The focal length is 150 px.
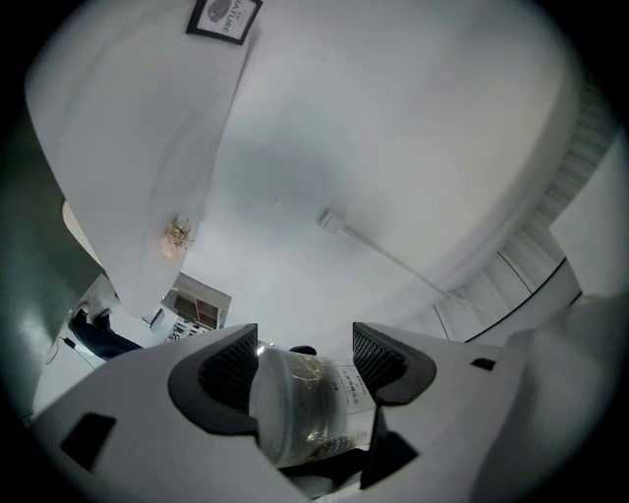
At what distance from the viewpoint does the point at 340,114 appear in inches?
18.43
